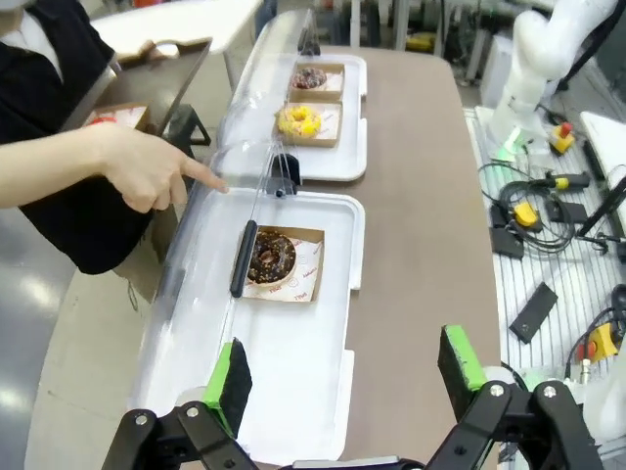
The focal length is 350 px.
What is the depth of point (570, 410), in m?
0.074
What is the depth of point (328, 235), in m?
0.616
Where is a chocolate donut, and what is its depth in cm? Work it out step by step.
Position in the image: (272, 261)
Edges: (267, 285), (279, 234)
Size in pixels = sqrt((279 - 267)^2 + (285 - 234)^2) = 52 px
Physical size: about 8.9 cm
Depth = focal length * physical size / size in pixels = 350 * 8.9 / 52 = 59.9 cm
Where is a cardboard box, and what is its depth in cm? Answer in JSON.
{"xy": [329, 92], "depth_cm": 78.9}
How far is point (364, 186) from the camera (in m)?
0.681
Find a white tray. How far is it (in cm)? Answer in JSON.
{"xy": [294, 342], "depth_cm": 52.4}
